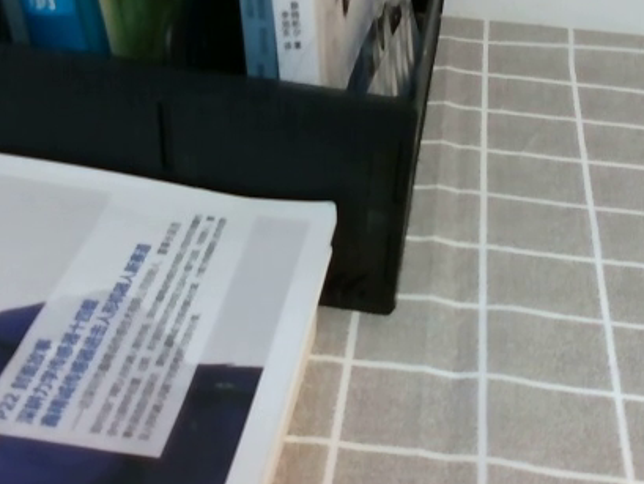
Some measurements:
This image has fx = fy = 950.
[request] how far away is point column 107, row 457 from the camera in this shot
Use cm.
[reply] 25.1 cm
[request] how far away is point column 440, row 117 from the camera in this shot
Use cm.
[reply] 49.0 cm
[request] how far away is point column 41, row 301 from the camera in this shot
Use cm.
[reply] 29.7 cm
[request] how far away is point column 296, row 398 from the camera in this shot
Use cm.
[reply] 33.0 cm
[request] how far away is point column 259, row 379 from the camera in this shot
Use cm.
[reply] 27.7 cm
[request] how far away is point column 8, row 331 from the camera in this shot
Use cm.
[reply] 28.7 cm
